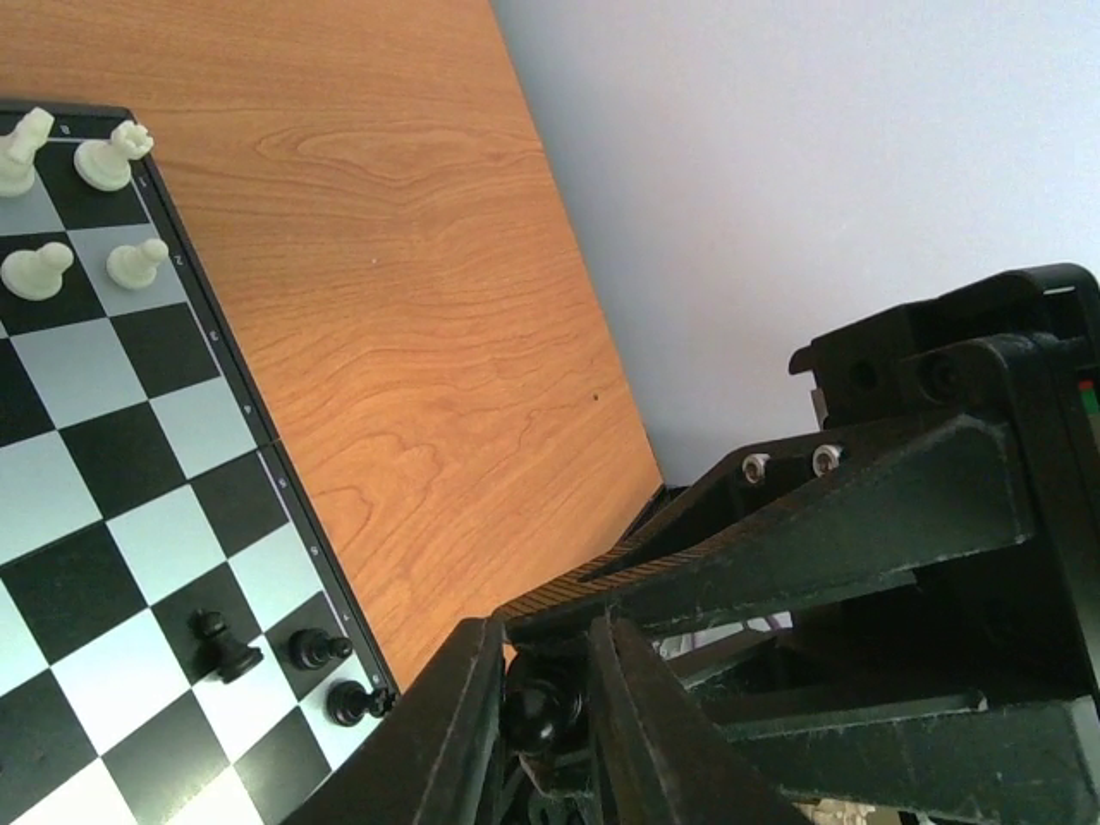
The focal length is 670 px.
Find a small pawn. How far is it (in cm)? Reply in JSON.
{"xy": [28, 270], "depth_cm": 20.6}
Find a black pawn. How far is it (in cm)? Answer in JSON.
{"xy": [315, 648], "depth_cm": 26.1}
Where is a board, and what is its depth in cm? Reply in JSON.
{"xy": [155, 506], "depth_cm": 23.1}
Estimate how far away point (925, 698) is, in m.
0.094
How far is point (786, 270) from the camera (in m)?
0.606
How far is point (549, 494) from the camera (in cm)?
46.9
